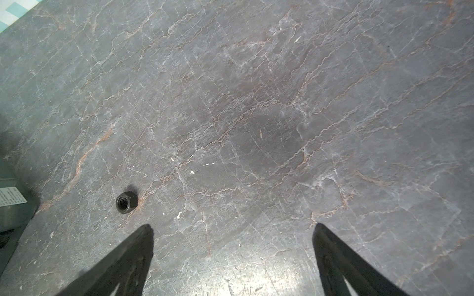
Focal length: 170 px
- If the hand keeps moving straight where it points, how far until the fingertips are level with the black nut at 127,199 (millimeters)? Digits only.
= 82
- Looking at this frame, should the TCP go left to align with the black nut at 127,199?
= Yes
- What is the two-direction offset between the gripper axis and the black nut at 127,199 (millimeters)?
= left by 120, down by 55
